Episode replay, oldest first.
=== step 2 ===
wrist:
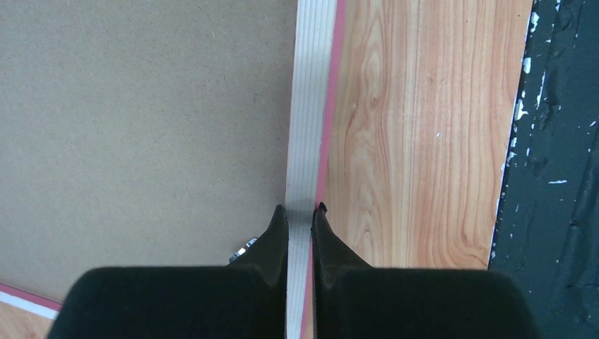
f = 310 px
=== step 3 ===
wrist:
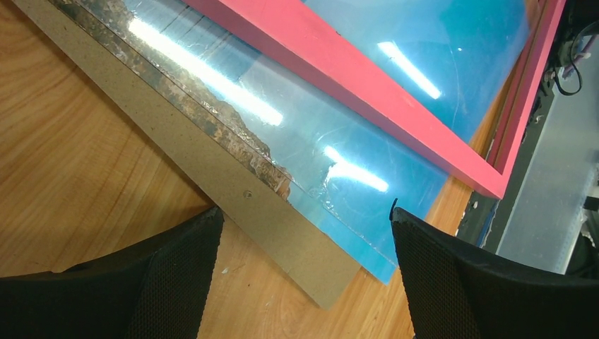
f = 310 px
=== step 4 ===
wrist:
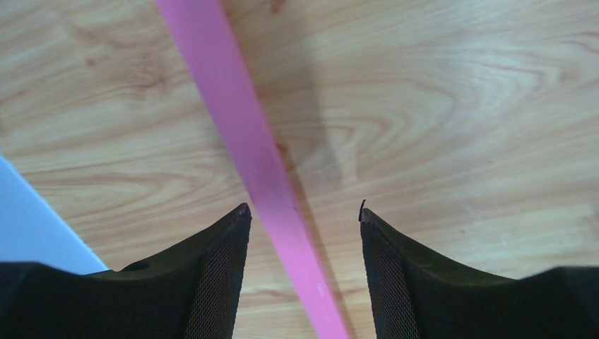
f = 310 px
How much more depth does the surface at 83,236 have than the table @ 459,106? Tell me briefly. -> Looks like 66 millimetres.
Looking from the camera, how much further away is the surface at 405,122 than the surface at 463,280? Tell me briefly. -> My estimate is 84 millimetres.
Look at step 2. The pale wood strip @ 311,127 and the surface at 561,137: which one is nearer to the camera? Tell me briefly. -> The closer one is the pale wood strip @ 311,127.
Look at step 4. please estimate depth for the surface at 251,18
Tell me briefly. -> Somewhere near 125 millimetres.
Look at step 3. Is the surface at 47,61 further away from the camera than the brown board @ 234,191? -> No
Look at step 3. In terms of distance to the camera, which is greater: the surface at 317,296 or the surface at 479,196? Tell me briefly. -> The surface at 479,196.
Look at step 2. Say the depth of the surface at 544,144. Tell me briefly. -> Approximately 167 millimetres.
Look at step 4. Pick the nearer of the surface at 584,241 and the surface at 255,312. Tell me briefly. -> The surface at 584,241 is in front.
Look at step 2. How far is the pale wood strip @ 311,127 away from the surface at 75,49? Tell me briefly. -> Best guess: 171 millimetres.
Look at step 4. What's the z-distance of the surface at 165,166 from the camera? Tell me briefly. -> Somewhere near 169 millimetres.
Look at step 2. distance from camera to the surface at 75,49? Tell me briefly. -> Around 189 millimetres.
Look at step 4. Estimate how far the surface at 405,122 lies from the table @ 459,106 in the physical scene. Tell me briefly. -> Just about 25 millimetres.
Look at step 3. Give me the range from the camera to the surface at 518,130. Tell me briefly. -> Depth: 306 millimetres.
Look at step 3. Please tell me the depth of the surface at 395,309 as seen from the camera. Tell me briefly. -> I'd say 273 millimetres.
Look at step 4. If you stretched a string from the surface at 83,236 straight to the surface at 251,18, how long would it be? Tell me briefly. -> About 187 millimetres, straight-line.
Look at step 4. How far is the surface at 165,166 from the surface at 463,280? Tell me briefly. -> ~156 millimetres
